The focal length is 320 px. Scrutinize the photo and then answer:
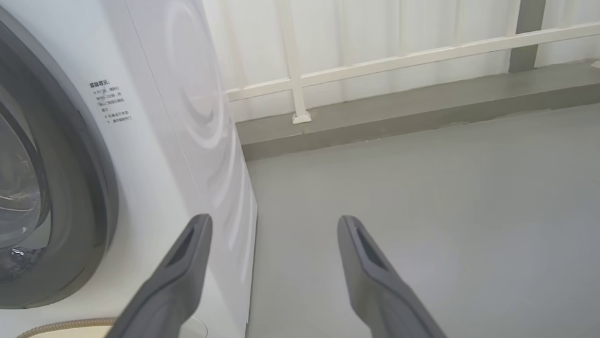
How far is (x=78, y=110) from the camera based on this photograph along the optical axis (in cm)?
32.0

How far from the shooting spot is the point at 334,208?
91.5 cm

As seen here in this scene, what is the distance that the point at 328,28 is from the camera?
1267 mm

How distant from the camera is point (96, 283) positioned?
17.95 inches

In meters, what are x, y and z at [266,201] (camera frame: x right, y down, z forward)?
(-0.111, 0.103, 0.996)

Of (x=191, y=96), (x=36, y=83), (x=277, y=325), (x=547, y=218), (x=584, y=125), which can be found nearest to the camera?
(x=36, y=83)

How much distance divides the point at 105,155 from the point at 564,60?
1757mm

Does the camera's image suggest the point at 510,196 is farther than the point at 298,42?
No

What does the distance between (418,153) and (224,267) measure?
826 mm

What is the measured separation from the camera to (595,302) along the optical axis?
57.0 cm

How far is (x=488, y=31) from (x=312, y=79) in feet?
2.22

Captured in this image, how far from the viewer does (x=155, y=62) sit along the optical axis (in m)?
0.39

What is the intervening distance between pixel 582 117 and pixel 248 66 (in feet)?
3.91

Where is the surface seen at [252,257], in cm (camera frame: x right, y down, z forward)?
(-11.8, 21.4, 75.4)

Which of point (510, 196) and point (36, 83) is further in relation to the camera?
point (510, 196)

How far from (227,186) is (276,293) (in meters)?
0.26

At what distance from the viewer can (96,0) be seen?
0.29m

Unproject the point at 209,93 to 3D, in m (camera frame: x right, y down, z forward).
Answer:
(-0.180, -0.148, 0.620)

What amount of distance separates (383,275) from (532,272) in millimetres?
727

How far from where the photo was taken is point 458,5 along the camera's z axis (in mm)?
1245

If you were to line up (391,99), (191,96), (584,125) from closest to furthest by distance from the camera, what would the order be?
(191,96) < (584,125) < (391,99)

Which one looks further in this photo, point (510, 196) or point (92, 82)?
point (510, 196)

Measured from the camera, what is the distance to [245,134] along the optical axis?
131.7cm
